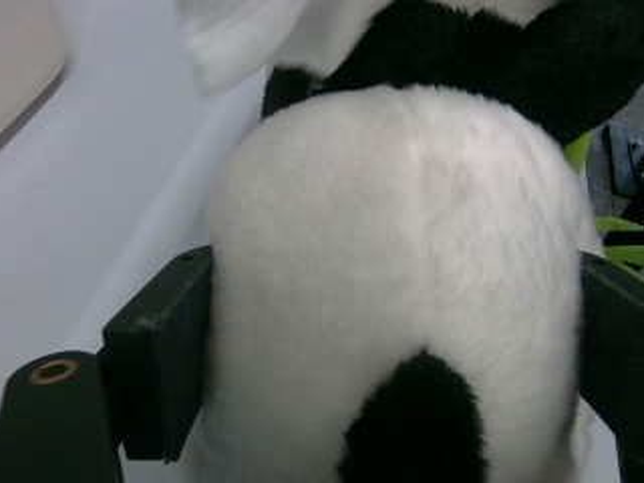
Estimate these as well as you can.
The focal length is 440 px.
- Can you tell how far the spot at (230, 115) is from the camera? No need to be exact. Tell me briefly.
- The camera is 26cm from the spot at (230, 115).
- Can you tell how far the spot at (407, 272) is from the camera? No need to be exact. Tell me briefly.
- The camera is 7cm from the spot at (407, 272).
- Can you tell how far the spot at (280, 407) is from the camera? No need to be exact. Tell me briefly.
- The camera is 8cm from the spot at (280, 407).
